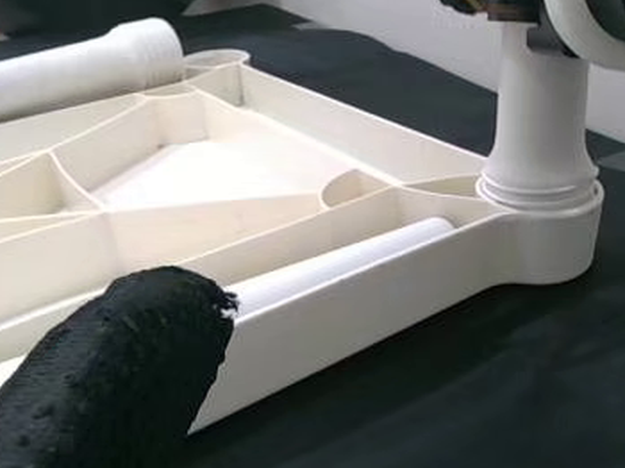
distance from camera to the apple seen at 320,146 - apple not found
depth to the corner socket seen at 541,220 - 29 cm
